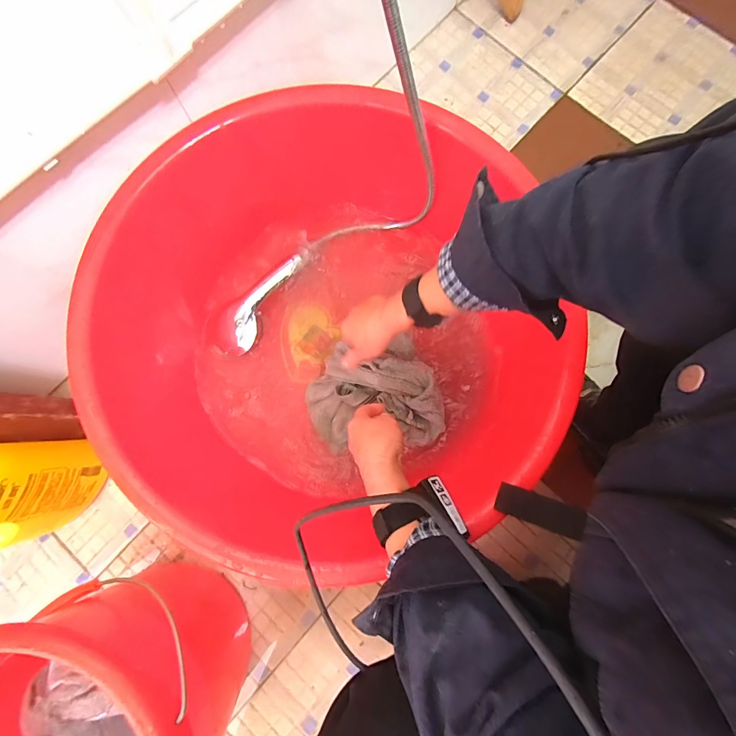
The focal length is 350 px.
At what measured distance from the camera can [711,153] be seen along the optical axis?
0.595 feet

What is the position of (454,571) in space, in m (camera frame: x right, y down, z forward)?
(0.062, 0.146, 0.252)

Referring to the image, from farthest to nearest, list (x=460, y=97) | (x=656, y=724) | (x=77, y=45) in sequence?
(x=460, y=97)
(x=77, y=45)
(x=656, y=724)

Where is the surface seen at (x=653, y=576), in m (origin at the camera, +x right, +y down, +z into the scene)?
(0.121, 0.088, 0.148)

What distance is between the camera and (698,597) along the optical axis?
0.130 m

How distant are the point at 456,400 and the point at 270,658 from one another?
482mm

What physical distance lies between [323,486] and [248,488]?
109 mm

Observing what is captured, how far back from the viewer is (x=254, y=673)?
52.2cm

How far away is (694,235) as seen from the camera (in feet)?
0.642

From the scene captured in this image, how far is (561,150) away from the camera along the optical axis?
2.220ft

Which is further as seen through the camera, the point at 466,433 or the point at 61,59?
the point at 466,433

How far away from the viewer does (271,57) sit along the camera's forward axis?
0.469 metres

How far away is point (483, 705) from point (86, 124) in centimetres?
59.2

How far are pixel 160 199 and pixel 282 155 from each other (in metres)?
0.187

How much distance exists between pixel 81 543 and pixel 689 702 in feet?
2.405

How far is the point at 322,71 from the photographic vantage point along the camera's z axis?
1.822ft

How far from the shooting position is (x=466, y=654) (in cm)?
22.2

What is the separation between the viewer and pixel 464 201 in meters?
0.521

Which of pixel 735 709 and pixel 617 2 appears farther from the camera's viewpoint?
pixel 617 2

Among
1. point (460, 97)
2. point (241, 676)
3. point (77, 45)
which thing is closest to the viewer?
point (77, 45)

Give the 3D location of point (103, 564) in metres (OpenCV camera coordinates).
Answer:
(-0.418, 0.310, 0.554)

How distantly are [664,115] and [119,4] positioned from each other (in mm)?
893

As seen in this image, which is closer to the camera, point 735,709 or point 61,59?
point 735,709
